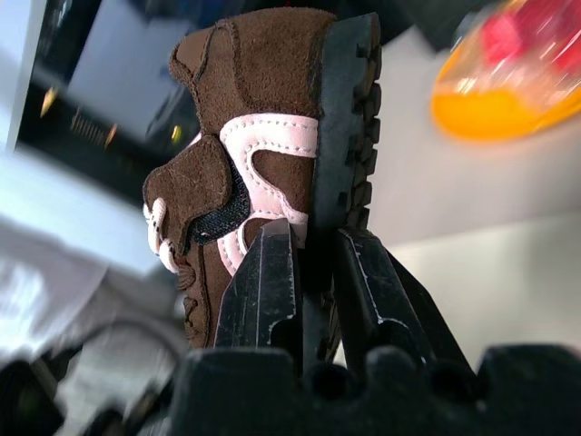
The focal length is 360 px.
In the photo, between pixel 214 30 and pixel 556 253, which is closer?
pixel 214 30

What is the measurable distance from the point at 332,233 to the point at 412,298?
0.037 metres

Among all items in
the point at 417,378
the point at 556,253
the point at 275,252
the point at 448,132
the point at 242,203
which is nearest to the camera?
the point at 417,378

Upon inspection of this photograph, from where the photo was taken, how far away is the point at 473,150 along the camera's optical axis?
0.334 meters

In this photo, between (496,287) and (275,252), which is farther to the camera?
(496,287)

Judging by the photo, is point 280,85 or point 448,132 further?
point 448,132

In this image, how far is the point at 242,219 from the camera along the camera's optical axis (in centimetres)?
11.9

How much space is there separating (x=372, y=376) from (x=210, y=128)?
0.307ft

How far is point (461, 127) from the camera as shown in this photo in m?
0.350

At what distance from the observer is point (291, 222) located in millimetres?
106

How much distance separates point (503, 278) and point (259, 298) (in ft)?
0.809

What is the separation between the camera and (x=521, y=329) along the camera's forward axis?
0.228m

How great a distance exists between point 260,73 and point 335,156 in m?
0.035

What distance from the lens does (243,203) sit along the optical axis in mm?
117

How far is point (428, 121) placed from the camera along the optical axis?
40.5cm

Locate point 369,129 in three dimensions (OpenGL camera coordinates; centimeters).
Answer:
(2.5, 2.6, -10.7)

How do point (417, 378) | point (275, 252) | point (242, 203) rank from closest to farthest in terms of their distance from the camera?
point (417, 378) < point (275, 252) < point (242, 203)

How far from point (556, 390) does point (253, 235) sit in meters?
0.085

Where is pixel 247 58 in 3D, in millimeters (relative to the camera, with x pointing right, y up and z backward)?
(-12, 49, -111)

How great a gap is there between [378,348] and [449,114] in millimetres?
363

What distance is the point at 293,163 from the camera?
0.349 ft

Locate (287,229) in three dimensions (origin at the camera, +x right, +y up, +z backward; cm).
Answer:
(0.0, -0.3, -9.6)

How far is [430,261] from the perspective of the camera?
30.7cm
